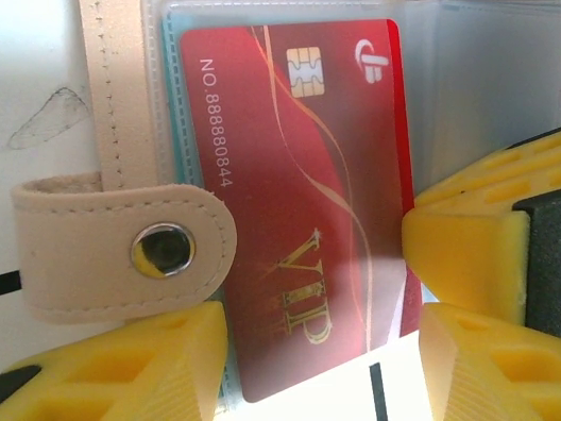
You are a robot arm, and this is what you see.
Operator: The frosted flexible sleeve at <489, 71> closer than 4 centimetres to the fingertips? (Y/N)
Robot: N
